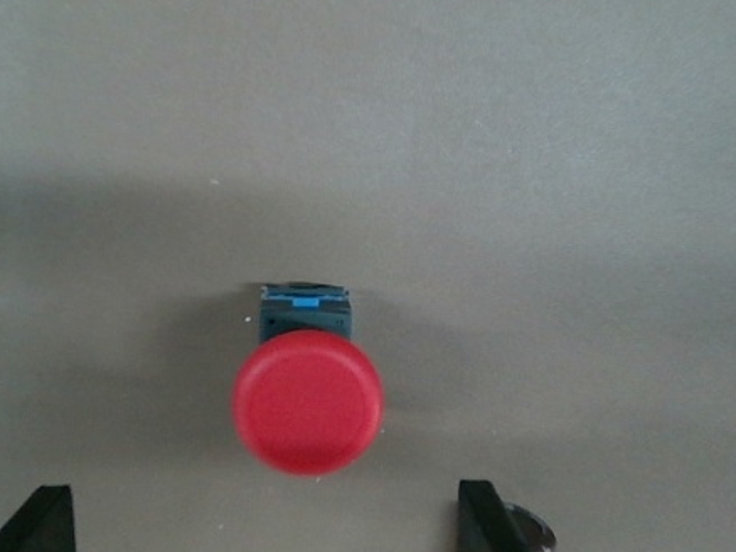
Estimate the distance from the camera to the red button at (305, 403). Report lengths in centimeters.
Answer: approx. 16.4 cm
Of the surface at (667, 435) and the surface at (362, 130), which one is farther from the camera?
Answer: the surface at (667, 435)
Is the surface at (292, 90) or is the surface at (368, 546) the farther one from the camera?
Answer: the surface at (368, 546)
How much distance separates the camera from the surface at (339, 342) in centimeters?
Answer: approx. 16.7 cm
How far off is the red button at (305, 403) from the surface at (292, 90) in centimeters?
Answer: approx. 11.2 cm
What's the distance to the surface at (514, 396) from the camera position in centimeters?
Answer: approx. 25.1 cm
Please tell me the depth of the surface at (24, 128) as seen from the camera. Report lengths in centimeters.
Answer: approx. 21.2 cm
